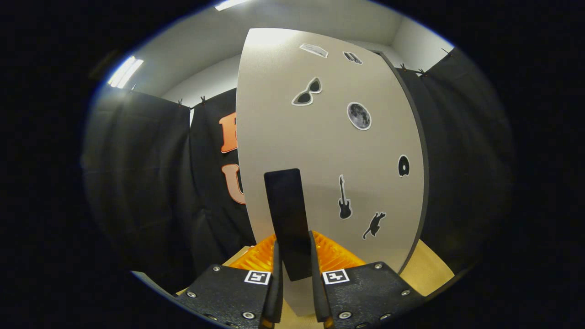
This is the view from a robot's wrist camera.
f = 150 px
measured distance the dark upright handle at [289, 219] to pixel [199, 247] - 118 centimetres
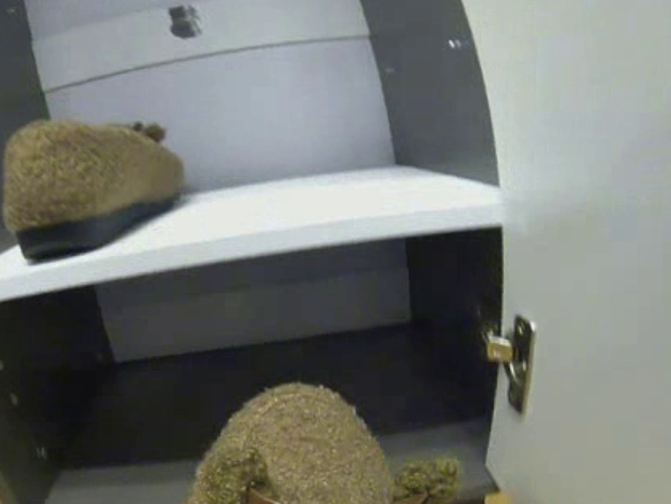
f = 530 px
measured distance pixel [248, 99] to pixel [607, 488] - 46 centimetres
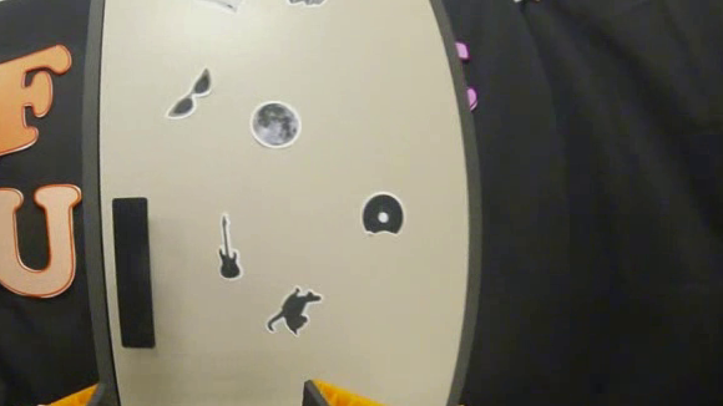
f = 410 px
measured distance pixel [47, 42] to pixel [263, 9] - 82 centimetres
